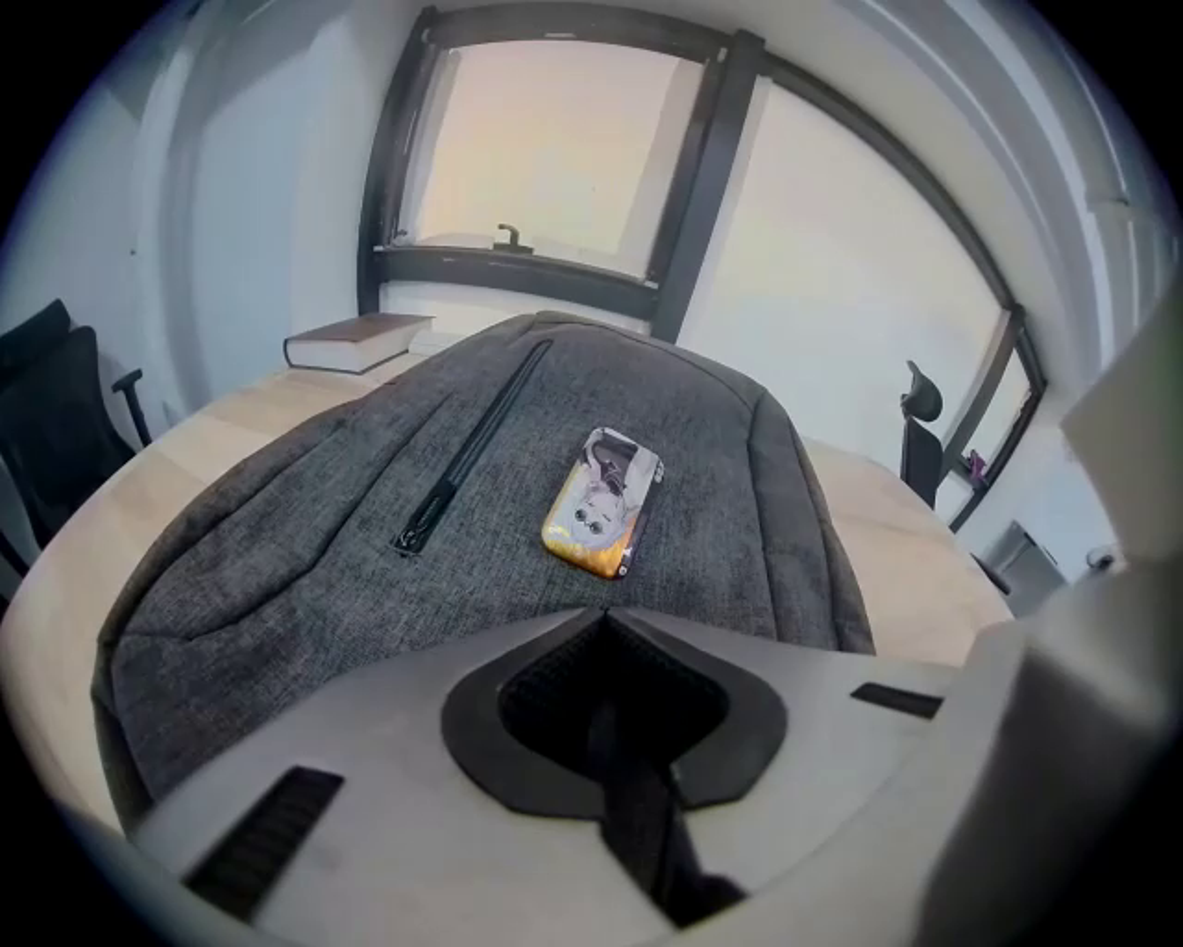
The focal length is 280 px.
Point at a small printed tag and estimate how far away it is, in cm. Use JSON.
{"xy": [603, 505], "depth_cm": 13.2}
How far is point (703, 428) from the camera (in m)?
0.17
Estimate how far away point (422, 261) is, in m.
0.59
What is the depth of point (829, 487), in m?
0.35
